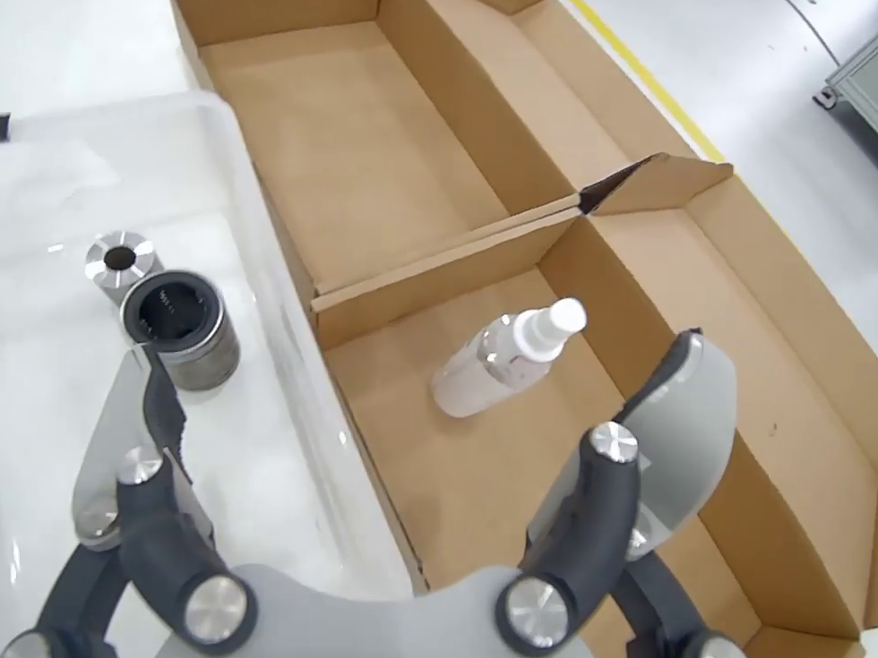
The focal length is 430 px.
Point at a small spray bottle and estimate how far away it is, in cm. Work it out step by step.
Location: (512, 352)
Edges: (488, 325), (530, 385)
Span in the image = √((530 − 488)² + (385 − 325)²) = 73 px
Actual span ≈ 3.7 cm
Distance from the camera = focal length × actual span / span in the image = 430 × 3.7 / 73 = 21.8 cm
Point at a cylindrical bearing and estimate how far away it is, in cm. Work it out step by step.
Location: (117, 260)
Edges: (93, 283), (146, 239)
Span in the image = √((146 − 93)² + (283 − 239)²) = 69 px
Actual span ≈ 3.9 cm
Distance from the camera = focal length × actual span / span in the image = 430 × 3.9 / 69 = 24.3 cm
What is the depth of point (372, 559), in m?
0.169
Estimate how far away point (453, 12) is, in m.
0.409
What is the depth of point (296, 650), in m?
0.053
